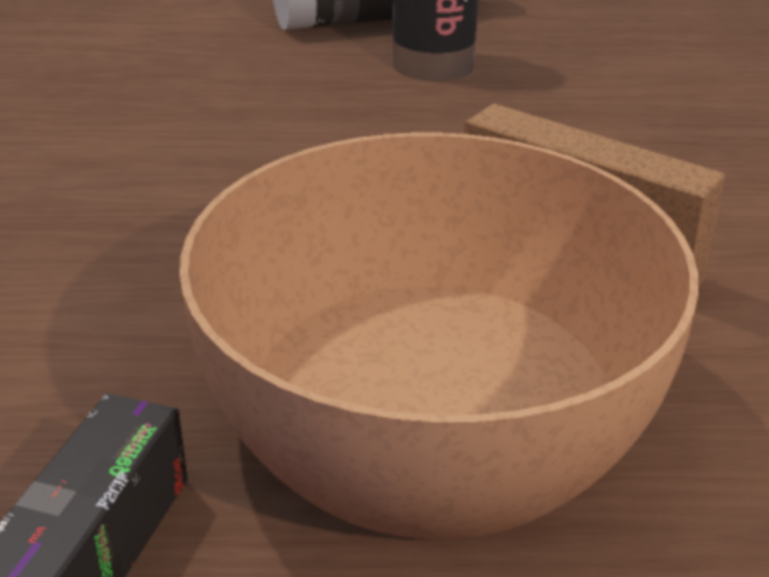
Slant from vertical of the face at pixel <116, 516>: 0 deg
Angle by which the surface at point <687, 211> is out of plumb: 0 deg
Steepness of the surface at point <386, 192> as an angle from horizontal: 80 deg
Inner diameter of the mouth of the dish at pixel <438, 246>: 13.3cm
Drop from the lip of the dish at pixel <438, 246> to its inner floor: 5.0cm
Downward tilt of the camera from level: 35 deg
